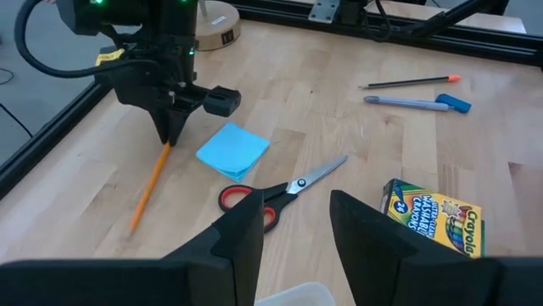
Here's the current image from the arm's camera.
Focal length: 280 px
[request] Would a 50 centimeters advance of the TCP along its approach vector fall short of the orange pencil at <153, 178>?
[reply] No.
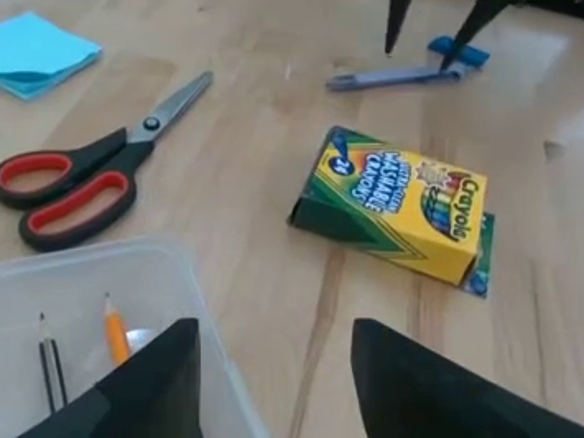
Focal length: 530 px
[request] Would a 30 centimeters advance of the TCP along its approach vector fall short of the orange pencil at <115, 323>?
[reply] No.
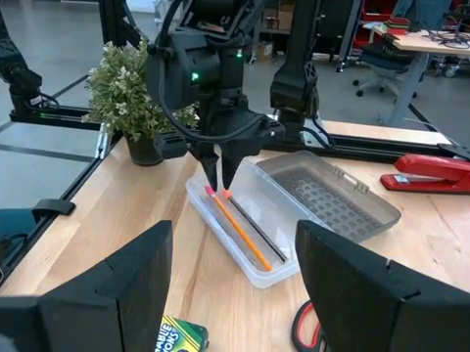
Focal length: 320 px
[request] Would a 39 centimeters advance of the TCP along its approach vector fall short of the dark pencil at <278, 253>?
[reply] No.
